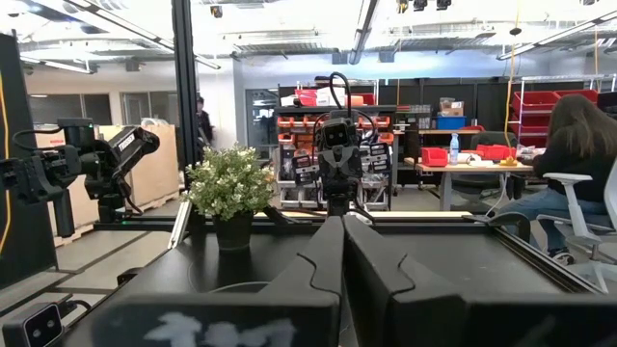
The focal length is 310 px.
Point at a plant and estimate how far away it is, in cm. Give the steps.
Location: (229, 191)
Edge pixels: (190, 187), (273, 176)
Span in the image = sqrt((273 - 190)**2 + (187 - 176)**2) = 84 px
Real span ~ 15.8 cm
Depth = focal length * real span / span in the image = 310 * 15.8 / 84 = 58.3 cm
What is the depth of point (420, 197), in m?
3.45
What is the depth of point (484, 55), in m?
4.42
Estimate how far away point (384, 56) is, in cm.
459.2
